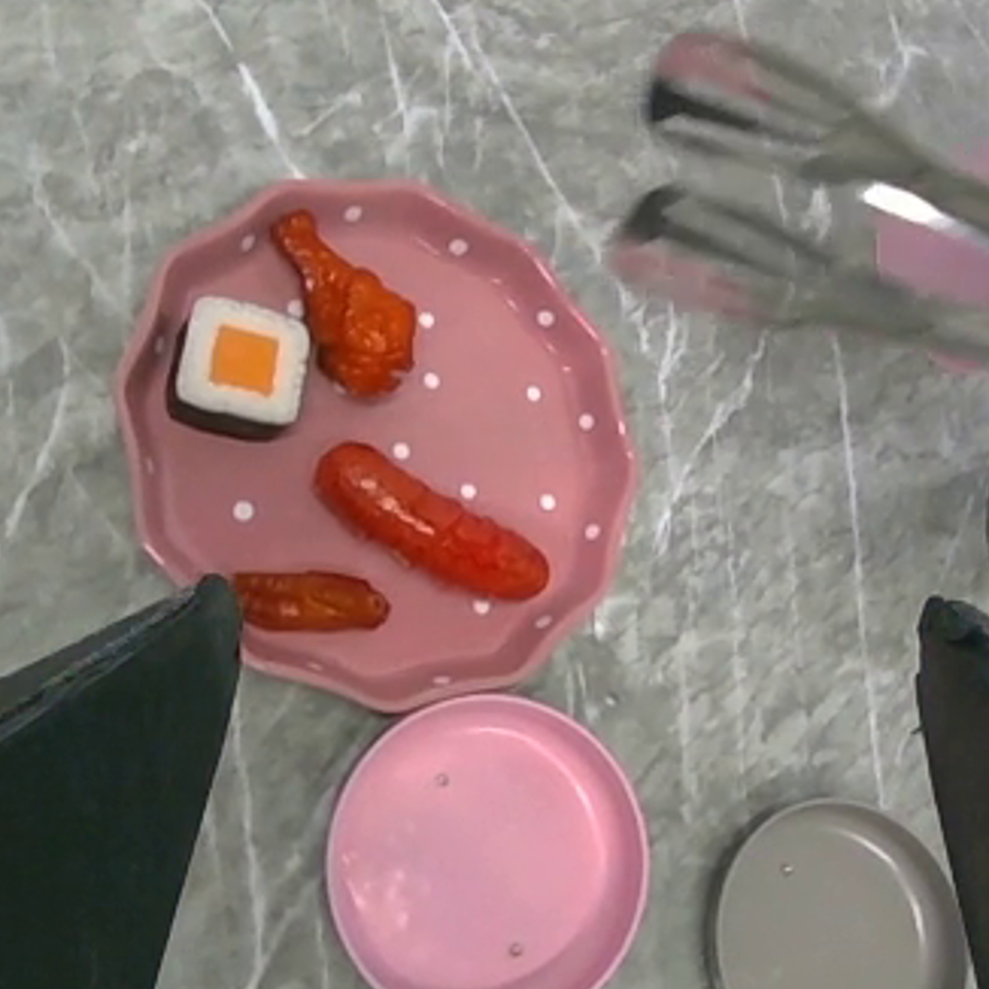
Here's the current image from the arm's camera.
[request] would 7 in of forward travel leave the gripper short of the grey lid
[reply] nope
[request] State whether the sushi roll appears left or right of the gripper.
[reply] left
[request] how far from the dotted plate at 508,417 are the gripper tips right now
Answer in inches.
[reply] 12.8 in
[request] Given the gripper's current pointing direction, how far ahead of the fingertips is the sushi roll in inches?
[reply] 7.6 in
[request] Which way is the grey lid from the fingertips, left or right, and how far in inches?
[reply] right: 3.8 in
